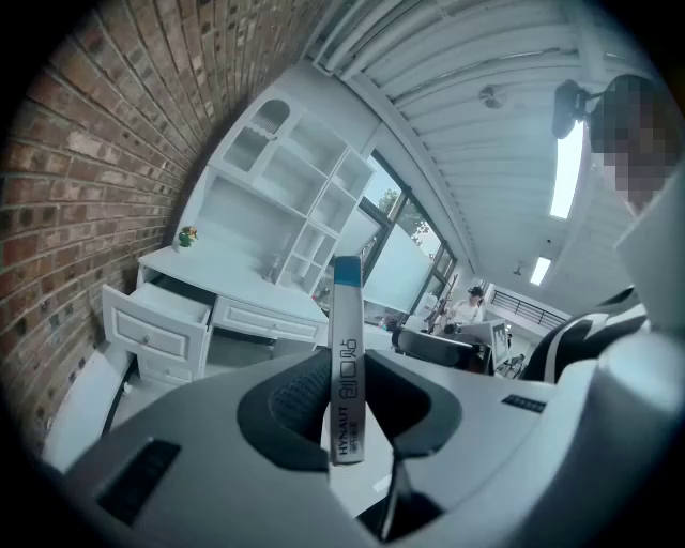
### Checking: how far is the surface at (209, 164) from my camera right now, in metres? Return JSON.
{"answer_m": 0.64}

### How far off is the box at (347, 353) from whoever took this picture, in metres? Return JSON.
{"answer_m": 0.10}

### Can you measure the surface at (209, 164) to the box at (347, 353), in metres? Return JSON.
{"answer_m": 1.14}

